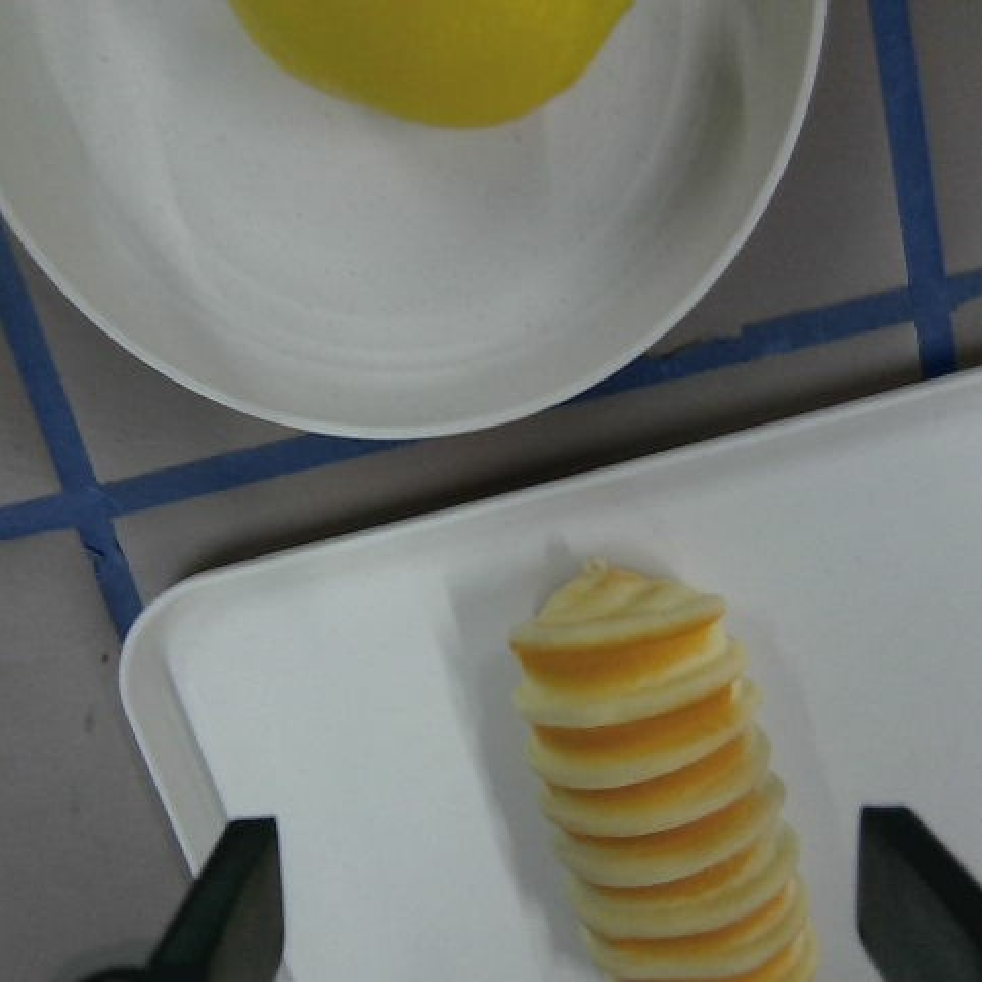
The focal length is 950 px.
Q: From the wrist camera view, is the plate at 336,266 on the gripper's left side?
[1] No
[2] Yes
A: [2]
Q: How far above or below the gripper's pointing line is the plate at 336,266 in the wrist camera image?
[1] down: 0.106 m
[2] up: 0.106 m
A: [2]
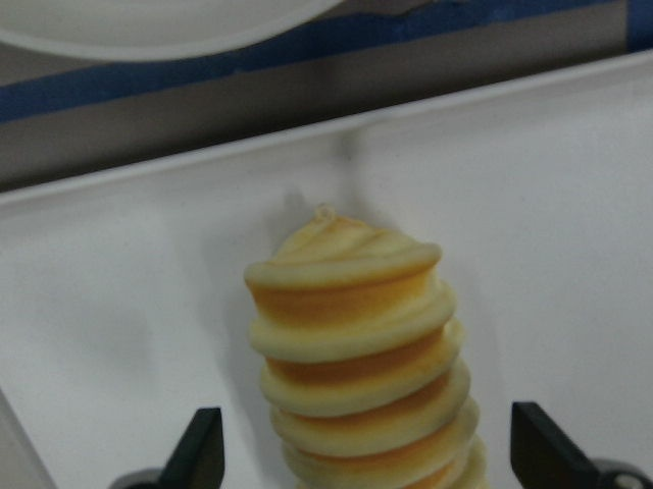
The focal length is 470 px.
Q: From the wrist camera view, is the plate at 94,30 on the gripper's left side?
[1] Yes
[2] No
A: [1]
Q: How far above or below the gripper's pointing line is the plate at 94,30 in the wrist camera image?
[1] down: 0.114 m
[2] up: 0.114 m
A: [2]
